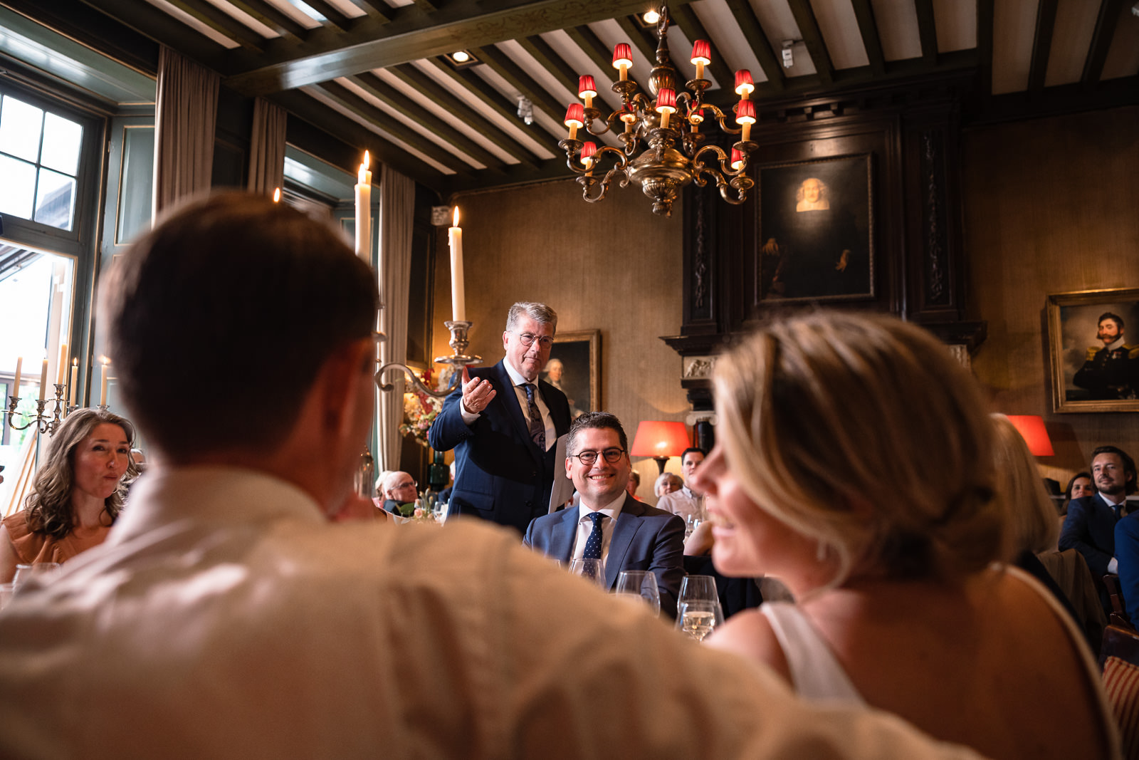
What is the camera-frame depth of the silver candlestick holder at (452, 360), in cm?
190.9
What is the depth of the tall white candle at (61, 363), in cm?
439.8
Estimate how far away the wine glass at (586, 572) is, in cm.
191.2
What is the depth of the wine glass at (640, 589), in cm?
179.0
